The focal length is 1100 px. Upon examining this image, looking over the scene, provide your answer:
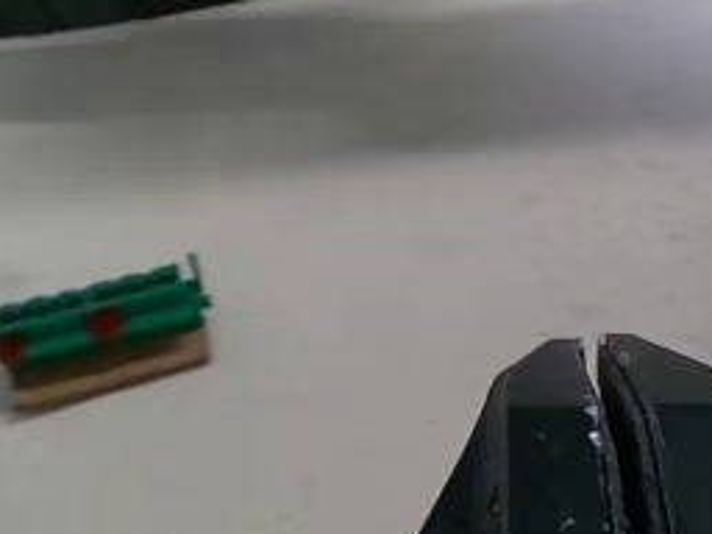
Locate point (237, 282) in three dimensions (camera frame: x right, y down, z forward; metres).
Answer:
(-0.029, 0.004, 0.281)

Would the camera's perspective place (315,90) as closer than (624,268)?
No

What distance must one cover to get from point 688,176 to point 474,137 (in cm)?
6.2

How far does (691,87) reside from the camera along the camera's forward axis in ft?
1.097

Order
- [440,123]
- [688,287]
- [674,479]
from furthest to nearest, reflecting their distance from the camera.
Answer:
1. [440,123]
2. [688,287]
3. [674,479]

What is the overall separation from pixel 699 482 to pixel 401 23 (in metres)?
0.306

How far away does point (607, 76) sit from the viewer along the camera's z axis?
33.8cm

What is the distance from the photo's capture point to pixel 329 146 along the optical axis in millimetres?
317

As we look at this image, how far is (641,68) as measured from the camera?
0.342m

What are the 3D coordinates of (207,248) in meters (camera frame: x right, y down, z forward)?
(-0.038, -0.005, 0.289)

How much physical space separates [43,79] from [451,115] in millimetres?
125

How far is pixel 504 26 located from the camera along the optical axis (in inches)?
14.11

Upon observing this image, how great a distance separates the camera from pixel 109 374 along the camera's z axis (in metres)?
0.257

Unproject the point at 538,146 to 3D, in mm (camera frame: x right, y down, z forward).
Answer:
(53, -35, 314)

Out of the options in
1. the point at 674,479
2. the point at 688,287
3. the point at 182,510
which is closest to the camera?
the point at 674,479

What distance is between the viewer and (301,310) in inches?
10.72

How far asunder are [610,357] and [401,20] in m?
0.290

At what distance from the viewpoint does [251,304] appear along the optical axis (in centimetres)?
27.5

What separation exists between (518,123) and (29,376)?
15.3 centimetres

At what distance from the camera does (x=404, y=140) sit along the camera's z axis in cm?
31.8

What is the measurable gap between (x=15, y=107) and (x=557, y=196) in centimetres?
16.2

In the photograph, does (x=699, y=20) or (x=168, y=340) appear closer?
(x=168, y=340)
